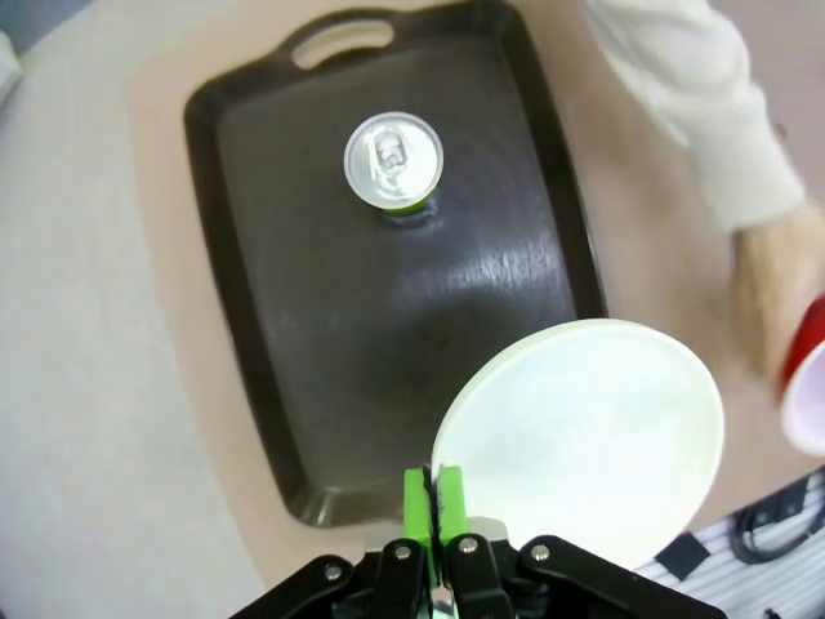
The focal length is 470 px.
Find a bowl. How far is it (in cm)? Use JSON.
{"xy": [580, 431], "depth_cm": 15.0}
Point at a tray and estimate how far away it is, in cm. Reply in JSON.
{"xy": [324, 348], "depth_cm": 36.2}
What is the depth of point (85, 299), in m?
0.389
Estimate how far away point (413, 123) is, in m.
0.232
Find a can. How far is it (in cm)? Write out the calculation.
Location: (393, 163)
Edge pixels: (343, 161), (442, 161)
Size in pixels = 442 − 343 = 99 px
True size ≈ 5.1 cm
Distance from the camera = focal length × true size ÷ size in pixels = 470 × 5.1 ÷ 99 = 24.2 cm
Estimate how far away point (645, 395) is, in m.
0.143
